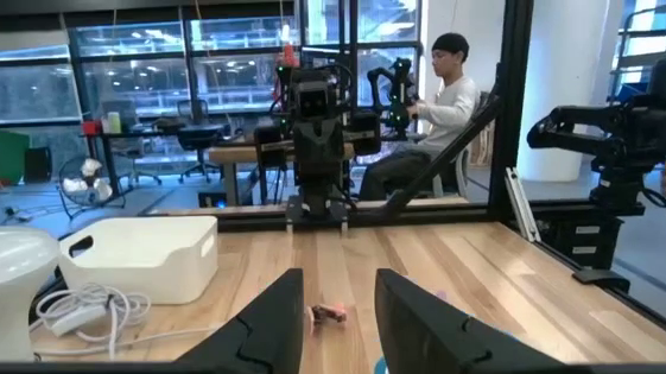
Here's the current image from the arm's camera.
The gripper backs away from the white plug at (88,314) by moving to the right.
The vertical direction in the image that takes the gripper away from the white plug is up.
